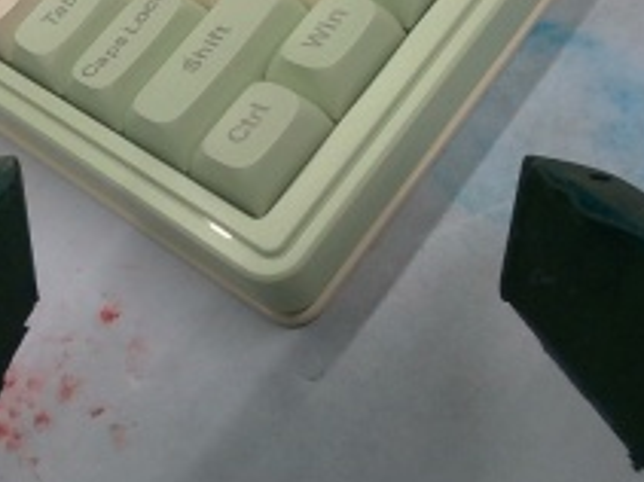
camera range to point (407, 294): 5.1 in.
point (575, 25) distance from lens: 5.8 in.
point (123, 47) depth (from camera): 5.2 in.
